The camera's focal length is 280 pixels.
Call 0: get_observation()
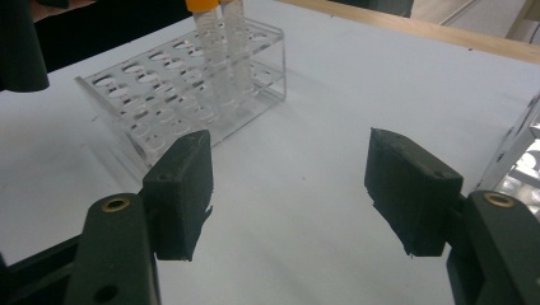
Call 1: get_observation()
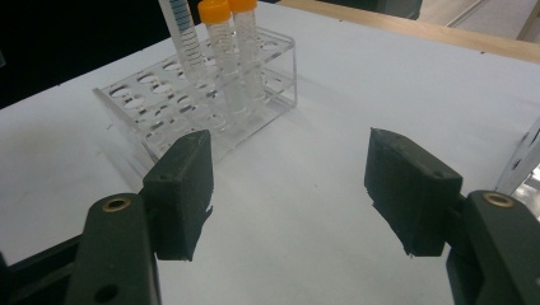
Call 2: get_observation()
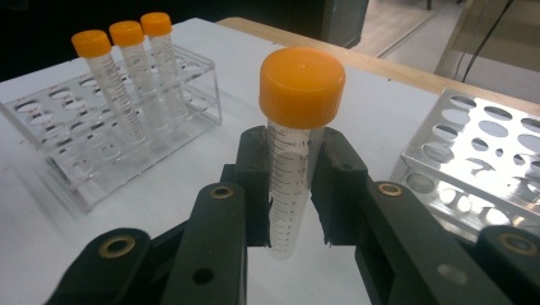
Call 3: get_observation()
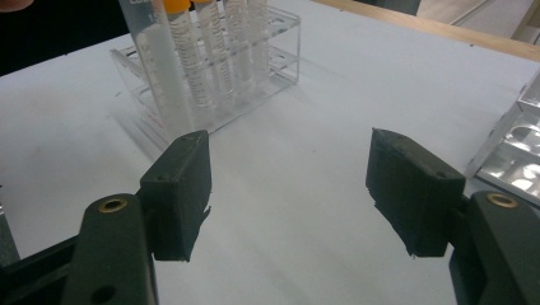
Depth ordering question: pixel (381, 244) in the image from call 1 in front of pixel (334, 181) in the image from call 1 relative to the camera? Yes.
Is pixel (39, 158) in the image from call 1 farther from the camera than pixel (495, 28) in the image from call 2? No.
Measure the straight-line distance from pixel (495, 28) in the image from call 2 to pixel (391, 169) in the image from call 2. 1285 mm.
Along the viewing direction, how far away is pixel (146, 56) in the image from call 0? 234 mm.
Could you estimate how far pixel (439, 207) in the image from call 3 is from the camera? 72 mm.
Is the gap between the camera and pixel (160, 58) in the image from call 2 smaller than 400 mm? Yes.
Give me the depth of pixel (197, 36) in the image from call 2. 485 mm.
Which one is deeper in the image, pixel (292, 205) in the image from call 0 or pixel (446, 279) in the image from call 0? Pixel (292, 205) in the image from call 0.
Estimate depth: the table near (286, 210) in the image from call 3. 201 mm.
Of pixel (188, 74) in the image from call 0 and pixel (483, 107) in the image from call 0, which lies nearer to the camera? Pixel (188, 74) in the image from call 0.
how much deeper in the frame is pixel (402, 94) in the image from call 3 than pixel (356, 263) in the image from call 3 117 mm.
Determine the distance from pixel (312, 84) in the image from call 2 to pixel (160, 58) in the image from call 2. 207 mm.
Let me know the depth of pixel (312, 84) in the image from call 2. 55 mm.
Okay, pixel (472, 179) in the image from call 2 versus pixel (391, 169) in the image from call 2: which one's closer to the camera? Pixel (472, 179) in the image from call 2.
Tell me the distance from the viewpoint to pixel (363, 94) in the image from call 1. 296 mm.
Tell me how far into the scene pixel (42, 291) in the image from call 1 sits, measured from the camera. 59 mm.
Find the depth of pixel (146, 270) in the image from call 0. 51 mm.
